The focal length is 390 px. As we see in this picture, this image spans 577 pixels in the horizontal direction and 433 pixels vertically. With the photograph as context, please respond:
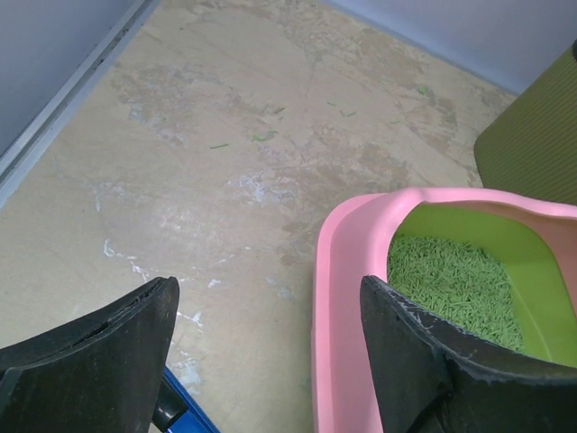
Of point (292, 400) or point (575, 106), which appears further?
point (575, 106)

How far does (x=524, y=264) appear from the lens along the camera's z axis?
0.433 metres

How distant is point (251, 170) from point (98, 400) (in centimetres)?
37.6

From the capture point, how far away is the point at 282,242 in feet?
1.390

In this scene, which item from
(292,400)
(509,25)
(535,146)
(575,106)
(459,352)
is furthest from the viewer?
(509,25)

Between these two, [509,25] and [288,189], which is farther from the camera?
[509,25]

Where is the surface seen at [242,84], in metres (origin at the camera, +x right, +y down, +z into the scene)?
(-0.059, -0.168, 0.494)

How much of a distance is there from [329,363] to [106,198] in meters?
0.271

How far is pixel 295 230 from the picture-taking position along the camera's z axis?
17.03 inches

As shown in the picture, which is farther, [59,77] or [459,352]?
[59,77]

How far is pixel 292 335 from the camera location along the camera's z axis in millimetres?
387

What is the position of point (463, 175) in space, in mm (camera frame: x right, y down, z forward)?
(239, -56, 527)

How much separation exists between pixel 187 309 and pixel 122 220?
112 mm

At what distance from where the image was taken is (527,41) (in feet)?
1.900

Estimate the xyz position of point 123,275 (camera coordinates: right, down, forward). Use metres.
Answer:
(-0.159, 0.057, 0.370)

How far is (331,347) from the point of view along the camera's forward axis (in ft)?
0.999

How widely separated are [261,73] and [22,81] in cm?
27.0

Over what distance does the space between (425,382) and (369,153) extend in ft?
1.452

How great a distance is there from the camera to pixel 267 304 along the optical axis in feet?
1.290

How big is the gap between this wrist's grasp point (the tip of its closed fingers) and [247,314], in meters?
0.249

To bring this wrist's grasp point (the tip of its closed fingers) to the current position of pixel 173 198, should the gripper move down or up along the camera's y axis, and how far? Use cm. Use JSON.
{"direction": "up", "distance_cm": 4.6}

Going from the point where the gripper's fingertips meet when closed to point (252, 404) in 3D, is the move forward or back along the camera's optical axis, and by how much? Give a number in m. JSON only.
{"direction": "forward", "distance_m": 0.206}

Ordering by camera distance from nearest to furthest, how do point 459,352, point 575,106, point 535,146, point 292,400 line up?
point 459,352, point 292,400, point 575,106, point 535,146

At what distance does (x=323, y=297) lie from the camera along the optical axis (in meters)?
0.323

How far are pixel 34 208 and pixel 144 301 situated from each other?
334 millimetres

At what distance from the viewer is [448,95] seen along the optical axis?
58.2 cm

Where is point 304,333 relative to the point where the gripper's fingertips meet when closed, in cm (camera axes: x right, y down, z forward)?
(2.4, 9.2, 24.3)
